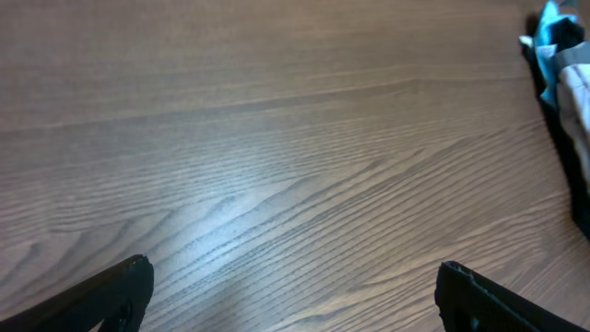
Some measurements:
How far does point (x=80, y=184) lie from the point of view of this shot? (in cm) 23.7
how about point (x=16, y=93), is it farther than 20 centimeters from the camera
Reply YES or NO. YES.
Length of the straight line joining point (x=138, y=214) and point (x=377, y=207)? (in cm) 24.0
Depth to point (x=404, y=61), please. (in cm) 42.9
